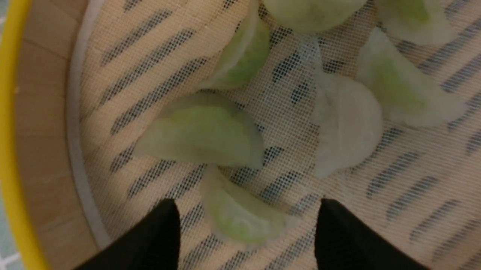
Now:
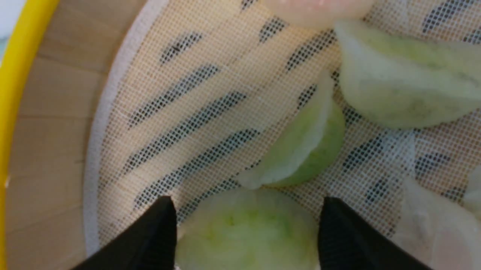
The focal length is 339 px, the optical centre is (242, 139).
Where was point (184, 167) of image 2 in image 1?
[146, 96]
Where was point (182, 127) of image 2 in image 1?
[141, 66]
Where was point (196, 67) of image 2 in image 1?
[147, 18]
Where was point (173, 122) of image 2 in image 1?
[133, 63]
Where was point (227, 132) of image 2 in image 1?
[177, 65]
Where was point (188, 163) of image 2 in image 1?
[149, 93]
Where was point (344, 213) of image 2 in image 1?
on the gripper
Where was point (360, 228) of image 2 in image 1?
on the gripper
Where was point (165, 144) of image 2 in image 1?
[128, 81]
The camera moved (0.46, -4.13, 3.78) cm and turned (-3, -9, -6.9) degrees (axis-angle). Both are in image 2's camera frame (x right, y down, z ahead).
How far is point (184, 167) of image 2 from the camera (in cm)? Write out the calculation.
Match in image 1: (146, 96)
Lens distortion: small
With the camera's turn undone = (146, 96) rotated by (3, 9, 6.9) degrees = (208, 72)
Shift in y = 72 - 167 = -95 px
Pixels from centre = 72 - 139 = -67 px
Depth = (focal length * move down - pixels from centre * move ahead) / shift = (339 * (-4.13) - (-67) * 3.78) / (-95) = (-1400.07 - (-253.26)) / (-95) = -1146.81 / (-95) = 12.1 cm
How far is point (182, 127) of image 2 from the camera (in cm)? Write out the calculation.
Match in image 1: (141, 66)
Lens distortion: small
With the camera's turn undone = (141, 66) rotated by (3, 9, 6.9) degrees = (206, 42)
Shift in y = 42 - 127 = -85 px
Pixels from centre = 42 - 139 = -97 px
Depth = (focal length * move down - pixels from centre * move ahead) / shift = (339 * (-4.13) - (-97) * 3.78) / (-85) = (-1400.07 - (-366.66)) / (-85) = -1033.41 / (-85) = 12.2 cm
